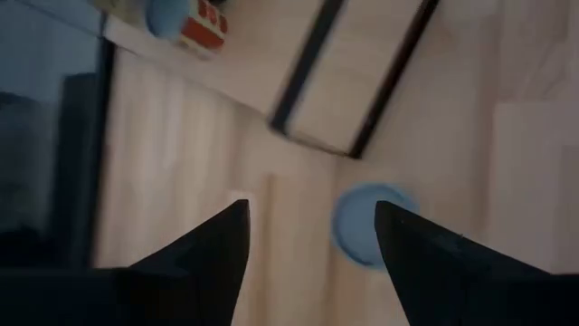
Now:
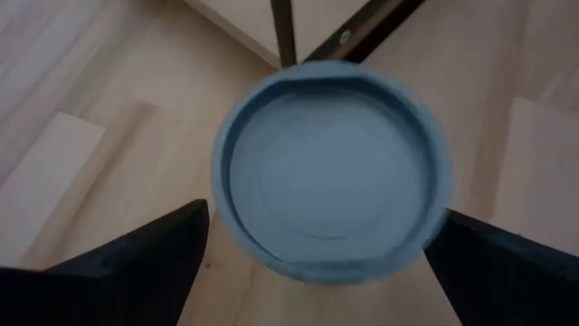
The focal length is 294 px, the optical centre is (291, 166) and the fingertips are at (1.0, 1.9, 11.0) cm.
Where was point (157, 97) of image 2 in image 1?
[275, 168]
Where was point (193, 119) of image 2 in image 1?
[301, 179]
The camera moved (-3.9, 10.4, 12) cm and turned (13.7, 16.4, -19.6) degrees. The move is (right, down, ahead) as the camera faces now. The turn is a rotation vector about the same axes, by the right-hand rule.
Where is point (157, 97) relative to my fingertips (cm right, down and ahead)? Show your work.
Same point in image 1: (275, 168)
Lens distortion: small
Corrected for the turn = (275, 168) rotated by (-13.7, -16.4, 19.6) degrees = (174, 220)
Shift in y = 220 - 97 = 123 px
Pixels from centre = 220 - 166 = 54 px
Depth = (focal length × move down - pixels from centre × move ahead) / shift = (294 × 10.4 - 54 × 12) / 123 = (3057.6 - 648) / 123 = 2409.6 / 123 = 19.6 cm
Right of the camera = (x - centre x) × depth / focal length = (157 - 291) × 19.6 / 294 = -8.9 cm
Down from the camera = (y - centre y) × depth / focal length = (97 - 166) × 19.6 / 294 = -4.6 cm
Offset = (right, down, depth) - fingertips = (-8.9, -4.6, 19.6) - (1.0, 1.9, 11.0) = (-9.9, -6.5, 8.6) cm
Between the fingers? no
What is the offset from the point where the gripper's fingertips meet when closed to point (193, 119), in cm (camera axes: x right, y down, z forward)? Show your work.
Same point in image 1: (301, 179)
Lens distortion: small
Corrected for the turn = (301, 179) rotated by (-13.7, -16.4, 19.6) degrees = (197, 240)
Shift in y = 240 - 119 = 121 px
Pixels from centre = 240 - 166 = 74 px
Depth = (focal length × move down - pixels from centre × move ahead) / shift = (294 × 10.4 - 74 × 12) / 121 = (3057.6 - 888) / 121 = 2169.6 / 121 = 17.9 cm
Right of the camera = (x - centre x) × depth / focal length = (193 - 291) × 17.9 / 294 = -6.0 cm
Down from the camera = (y - centre y) × depth / focal length = (119 - 166) × 17.9 / 294 = -2.9 cm
Offset = (right, down, depth) - fingertips = (-6.0, -2.9, 17.9) - (1.0, 1.9, 11.0) = (-7.0, -4.8, 6.9) cm
Between the fingers? no
